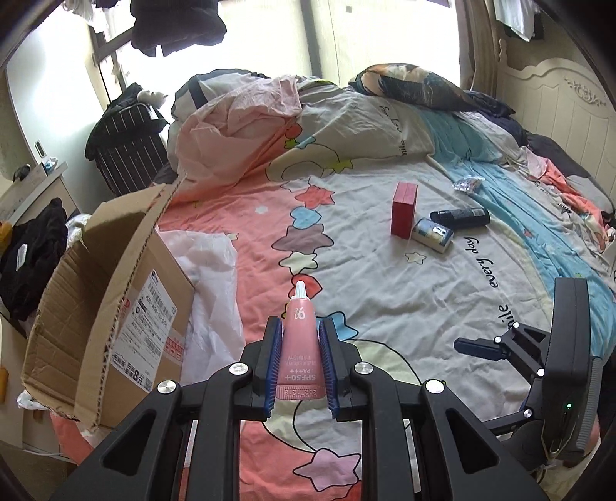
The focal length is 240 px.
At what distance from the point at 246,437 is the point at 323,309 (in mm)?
185

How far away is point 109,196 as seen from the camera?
0.78 m

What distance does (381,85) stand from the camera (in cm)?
51.1

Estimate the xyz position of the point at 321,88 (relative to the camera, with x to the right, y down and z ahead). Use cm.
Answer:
(6.6, -50.7, 54.3)

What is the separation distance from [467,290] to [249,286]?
0.32m

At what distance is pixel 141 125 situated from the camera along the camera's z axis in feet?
2.07

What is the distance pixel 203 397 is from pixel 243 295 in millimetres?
272

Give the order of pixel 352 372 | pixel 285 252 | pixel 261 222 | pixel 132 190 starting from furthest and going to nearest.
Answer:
pixel 132 190
pixel 261 222
pixel 285 252
pixel 352 372

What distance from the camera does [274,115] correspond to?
492 mm

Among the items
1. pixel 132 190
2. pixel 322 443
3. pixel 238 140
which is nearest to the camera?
pixel 322 443

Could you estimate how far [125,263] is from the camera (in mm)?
148

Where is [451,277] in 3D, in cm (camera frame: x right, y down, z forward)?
(22.6, 1.9, 29.7)

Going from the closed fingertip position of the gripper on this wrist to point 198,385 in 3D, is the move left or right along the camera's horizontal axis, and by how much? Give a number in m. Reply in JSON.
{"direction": "left", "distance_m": 0.035}

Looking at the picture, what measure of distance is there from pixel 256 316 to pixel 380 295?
16.9cm

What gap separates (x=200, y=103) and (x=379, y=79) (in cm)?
49.8

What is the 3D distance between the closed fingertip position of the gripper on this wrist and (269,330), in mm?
30

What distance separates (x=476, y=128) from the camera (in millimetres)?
523

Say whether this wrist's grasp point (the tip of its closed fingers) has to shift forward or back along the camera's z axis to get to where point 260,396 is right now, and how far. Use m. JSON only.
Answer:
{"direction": "back", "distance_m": 0.062}

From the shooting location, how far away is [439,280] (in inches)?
11.73

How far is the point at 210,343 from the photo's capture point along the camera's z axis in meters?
0.27

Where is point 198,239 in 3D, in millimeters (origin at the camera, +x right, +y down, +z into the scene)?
(-181, -45, 402)

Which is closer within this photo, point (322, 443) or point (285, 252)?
point (322, 443)

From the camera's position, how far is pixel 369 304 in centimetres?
29.5

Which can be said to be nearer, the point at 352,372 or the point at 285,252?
the point at 352,372

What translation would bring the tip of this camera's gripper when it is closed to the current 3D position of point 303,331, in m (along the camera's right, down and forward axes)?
(0.002, -0.002, -0.017)

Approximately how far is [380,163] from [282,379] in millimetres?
573

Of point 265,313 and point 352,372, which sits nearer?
point 352,372
